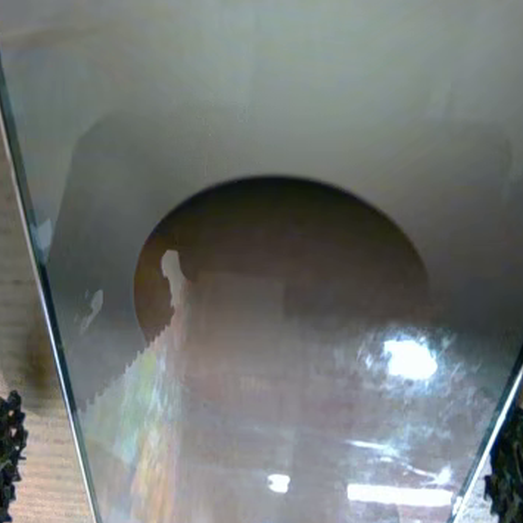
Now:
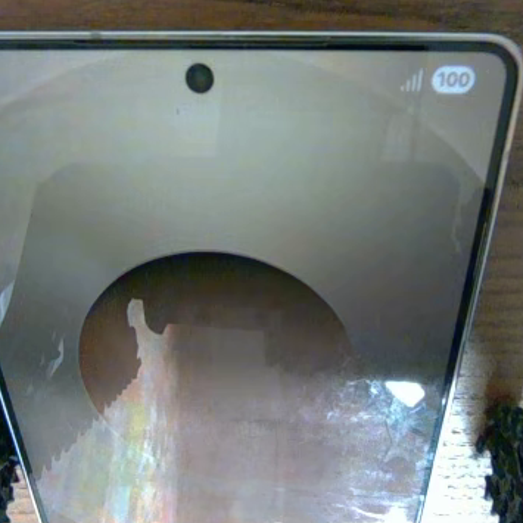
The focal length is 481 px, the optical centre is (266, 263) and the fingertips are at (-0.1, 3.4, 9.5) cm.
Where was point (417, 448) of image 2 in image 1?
[482, 408]
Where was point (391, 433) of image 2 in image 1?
[456, 390]
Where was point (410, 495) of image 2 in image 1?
[465, 455]
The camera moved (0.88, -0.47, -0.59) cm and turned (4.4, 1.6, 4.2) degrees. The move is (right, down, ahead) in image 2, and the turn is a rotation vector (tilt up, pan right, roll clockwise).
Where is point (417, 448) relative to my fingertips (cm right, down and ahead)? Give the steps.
In image 1: (482, 408)
Lens distortion: small
Corrected for the turn = (482, 408) rotated by (-4.4, -1.6, -4.2) degrees = (483, 431)
Parallax in x = 483 - 417 = 66 px
Pixels from centre = 483 - 266 = 217 px
Depth = (focal length * move right - pixels from centre * move ahead) / parallax = (481 * 0.88 - 217 * (-0.59)) / 66 = (423.28 - (-128.03)) / 66 = 551.31 / 66 = 8.4 cm
Right of the camera = (x - centre x) * depth / focal length = (417 - 266) * 8.4 / 481 = 2.6 cm
Down from the camera = (y - centre y) * depth / focal length = (448 - 263) * 8.4 / 481 = 3.2 cm
From the fingertips = (right, down, depth) - fingertips = (2.6, 3.2, 8.4) - (-0.1, 3.4, 9.5) = (2.7, -0.2, -1.1) cm
Between the fingers? maybe
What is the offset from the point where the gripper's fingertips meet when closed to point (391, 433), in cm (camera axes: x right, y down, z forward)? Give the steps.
In image 1: (456, 390)
Lens distortion: small
Corrected for the turn = (456, 390) rotated by (-4.4, -1.6, -4.2) degrees = (455, 415)
Parallax in x = 455 - 391 = 64 px
Pixels from centre = 455 - 266 = 189 px
Depth = (focal length * move right - pixels from centre * move ahead) / parallax = (481 * 0.88 - 189 * (-0.59)) / 64 = (423.28 - (-111.51)) / 64 = 534.79 / 64 = 8.4 cm
Right of the camera = (x - centre x) * depth / focal length = (391 - 266) * 8.4 / 481 = 2.2 cm
Down from the camera = (y - centre y) * depth / focal length = (433 - 263) * 8.4 / 481 = 3.0 cm
From the fingertips = (right, down, depth) - fingertips = (2.2, 3.0, 8.4) - (-0.1, 3.4, 9.5) = (2.3, -0.4, -1.1) cm
Between the fingers? maybe
